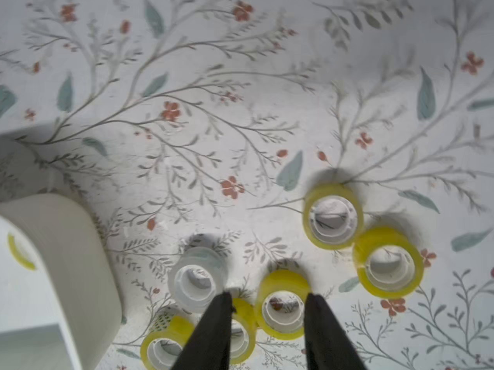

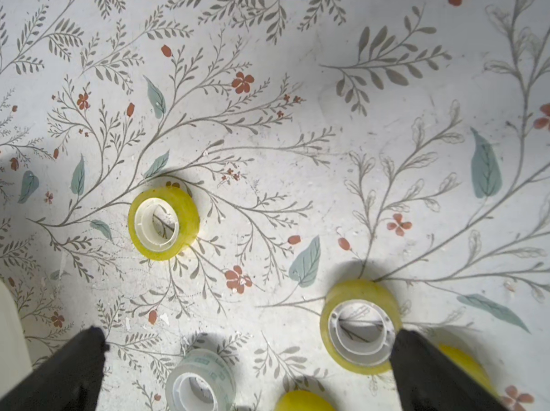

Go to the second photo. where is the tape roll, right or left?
left
